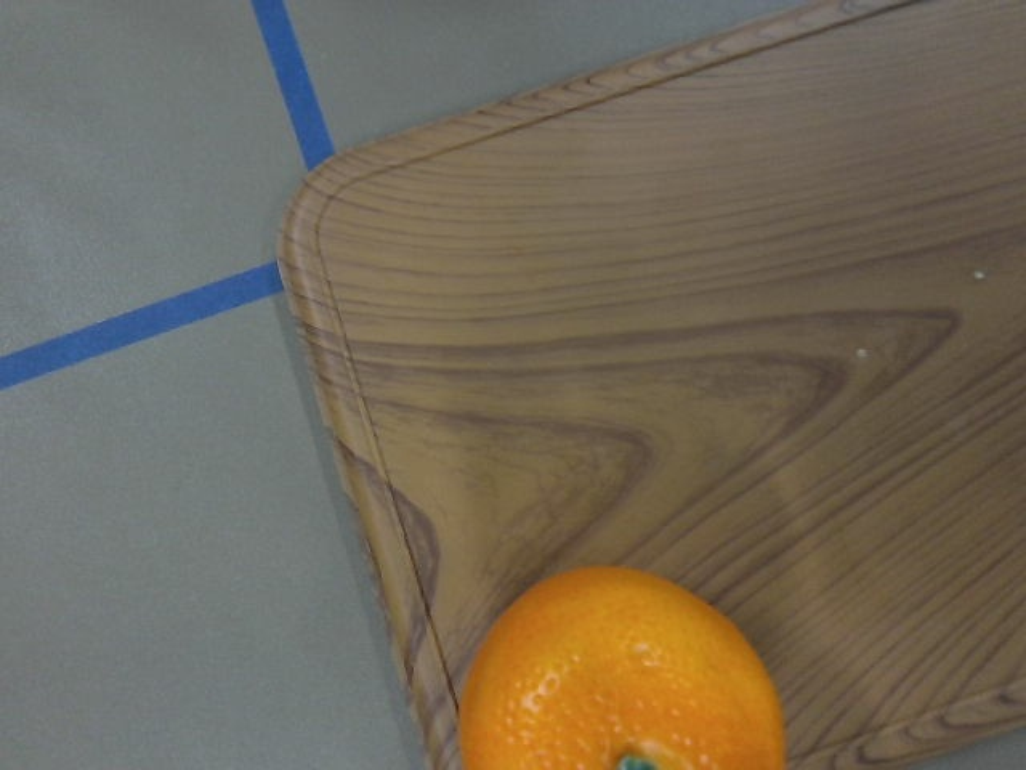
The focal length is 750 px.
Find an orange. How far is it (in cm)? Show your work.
Location: (606, 669)
Edge pixels: (472, 668), (763, 668)
Span in pixels = 763 − 472 = 291 px
Real span ≈ 6.6 cm
Depth = focal length × real span / span in pixels = 750 × 6.6 / 291 = 17.0 cm
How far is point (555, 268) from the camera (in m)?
0.219
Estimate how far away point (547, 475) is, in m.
0.211
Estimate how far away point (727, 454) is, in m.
0.210
